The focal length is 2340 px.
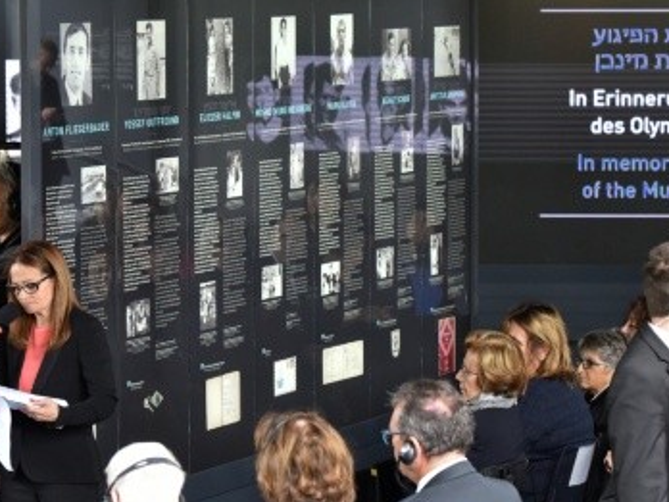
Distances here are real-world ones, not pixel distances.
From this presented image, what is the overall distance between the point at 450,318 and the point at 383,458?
4.00 feet

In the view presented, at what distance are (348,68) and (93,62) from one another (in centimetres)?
234

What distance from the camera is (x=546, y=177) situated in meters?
13.5

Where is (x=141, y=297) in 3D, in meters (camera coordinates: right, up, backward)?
(-0.78, -0.19, -9.38)

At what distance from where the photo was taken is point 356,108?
11.1 m

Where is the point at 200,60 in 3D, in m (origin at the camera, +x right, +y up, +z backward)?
(-0.56, 0.80, -9.76)

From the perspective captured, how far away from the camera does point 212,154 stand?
389 inches

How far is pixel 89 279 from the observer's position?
8.97 metres

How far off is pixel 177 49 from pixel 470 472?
12.6 feet

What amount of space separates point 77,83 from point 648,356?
10.2 ft

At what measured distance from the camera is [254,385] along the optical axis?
410 inches

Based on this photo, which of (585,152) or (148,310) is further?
(585,152)

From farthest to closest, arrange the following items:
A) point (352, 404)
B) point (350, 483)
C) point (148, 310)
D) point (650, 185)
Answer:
point (650, 185) > point (352, 404) > point (148, 310) > point (350, 483)

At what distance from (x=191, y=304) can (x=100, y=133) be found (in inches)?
44.6

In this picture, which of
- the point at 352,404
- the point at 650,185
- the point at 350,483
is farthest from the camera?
the point at 650,185

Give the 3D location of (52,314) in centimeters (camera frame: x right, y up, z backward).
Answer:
(-95, -21, -789)

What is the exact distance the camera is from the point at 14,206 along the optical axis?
1007 cm

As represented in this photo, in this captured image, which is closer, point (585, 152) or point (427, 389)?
point (427, 389)

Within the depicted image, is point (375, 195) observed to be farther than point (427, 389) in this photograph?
Yes

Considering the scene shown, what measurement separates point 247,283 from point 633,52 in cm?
399

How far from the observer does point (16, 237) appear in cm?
990

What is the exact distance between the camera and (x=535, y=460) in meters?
8.61

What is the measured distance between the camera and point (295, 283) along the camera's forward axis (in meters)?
10.7
